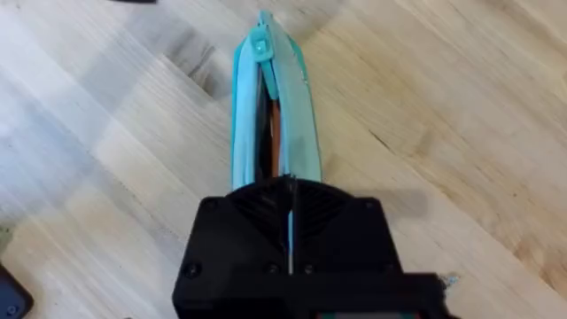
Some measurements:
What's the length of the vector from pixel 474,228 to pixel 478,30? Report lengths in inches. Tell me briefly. The distance separating pixel 474,228 and pixel 478,30 is roughly 8.9 in.
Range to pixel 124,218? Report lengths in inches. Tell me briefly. In camera coordinates, pixel 124,218 has a depth of 13.9 in.
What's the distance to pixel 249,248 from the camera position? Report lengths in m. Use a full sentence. In this image, the depth of pixel 249,248 is roughly 0.139 m.
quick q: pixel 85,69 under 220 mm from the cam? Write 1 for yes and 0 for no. 0
